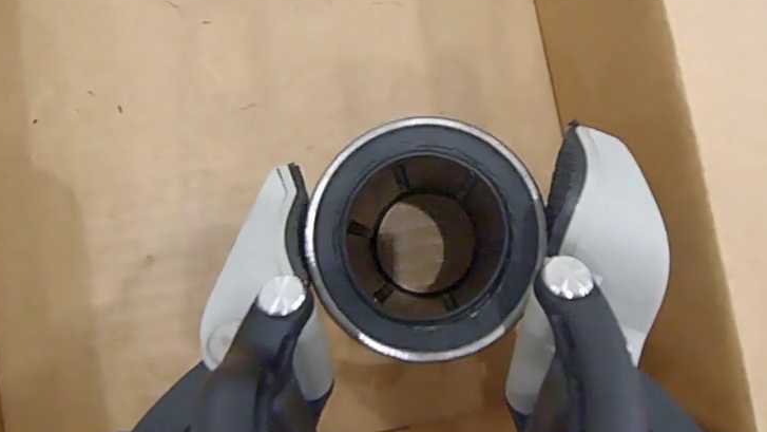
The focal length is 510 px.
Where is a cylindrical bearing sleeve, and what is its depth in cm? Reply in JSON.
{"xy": [423, 327], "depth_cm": 10.2}
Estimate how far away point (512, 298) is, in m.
0.103
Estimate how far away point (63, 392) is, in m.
0.159
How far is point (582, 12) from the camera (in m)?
0.157
